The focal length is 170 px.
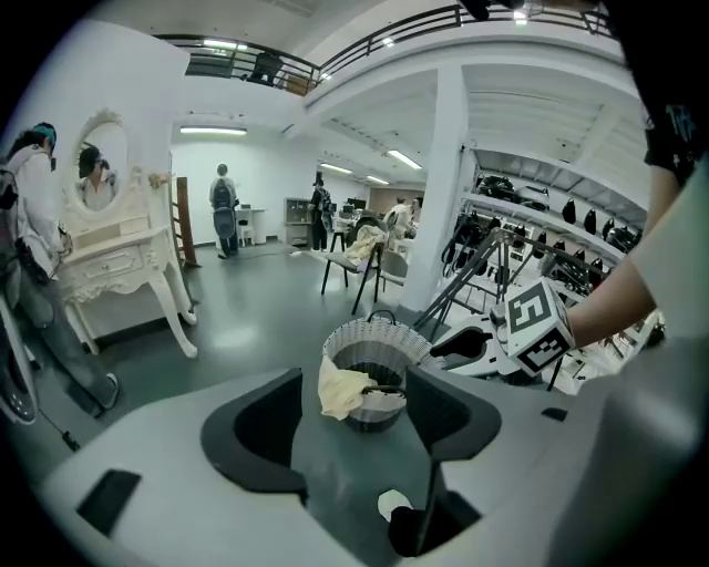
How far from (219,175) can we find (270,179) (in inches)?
61.32

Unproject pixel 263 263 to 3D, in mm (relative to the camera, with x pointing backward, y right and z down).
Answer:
(-2387, -1394, -345)

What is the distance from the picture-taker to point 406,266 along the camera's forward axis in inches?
69.80

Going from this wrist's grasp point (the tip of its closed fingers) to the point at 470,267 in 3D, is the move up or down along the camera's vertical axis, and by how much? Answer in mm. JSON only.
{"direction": "up", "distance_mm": 131}

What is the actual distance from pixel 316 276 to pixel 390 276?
3.132 feet

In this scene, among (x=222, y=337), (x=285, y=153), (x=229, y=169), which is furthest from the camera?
(x=285, y=153)

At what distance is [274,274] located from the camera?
207.8 centimetres

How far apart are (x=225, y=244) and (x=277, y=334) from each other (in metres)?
2.330

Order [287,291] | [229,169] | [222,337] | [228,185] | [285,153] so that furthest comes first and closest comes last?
[285,153], [229,169], [228,185], [287,291], [222,337]

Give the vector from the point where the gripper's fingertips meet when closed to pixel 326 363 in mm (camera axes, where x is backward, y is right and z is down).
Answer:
(-423, -101, 212)

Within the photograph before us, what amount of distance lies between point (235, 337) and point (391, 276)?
172.0 centimetres

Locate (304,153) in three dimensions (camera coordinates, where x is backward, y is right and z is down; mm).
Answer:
(-3459, -1239, -3298)

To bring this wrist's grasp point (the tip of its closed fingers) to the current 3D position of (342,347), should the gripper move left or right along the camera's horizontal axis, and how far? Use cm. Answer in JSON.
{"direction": "left", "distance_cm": 5.9}

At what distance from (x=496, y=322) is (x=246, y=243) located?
4.045m

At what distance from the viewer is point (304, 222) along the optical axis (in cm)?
418.8

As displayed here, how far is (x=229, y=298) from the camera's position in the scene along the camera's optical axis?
56.65 inches

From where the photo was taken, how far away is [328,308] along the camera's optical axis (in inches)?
60.84

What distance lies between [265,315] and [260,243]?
8.976 feet

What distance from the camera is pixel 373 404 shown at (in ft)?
1.557

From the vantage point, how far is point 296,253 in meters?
3.034

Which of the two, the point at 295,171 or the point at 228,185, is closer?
the point at 228,185

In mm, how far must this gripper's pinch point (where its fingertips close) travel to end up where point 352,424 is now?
791

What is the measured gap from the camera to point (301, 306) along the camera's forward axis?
1514mm

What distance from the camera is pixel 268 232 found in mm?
3747

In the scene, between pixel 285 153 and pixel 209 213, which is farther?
pixel 285 153

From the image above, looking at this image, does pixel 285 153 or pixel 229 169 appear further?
pixel 285 153

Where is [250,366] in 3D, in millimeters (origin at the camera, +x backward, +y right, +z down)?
(-865, -621, 488)
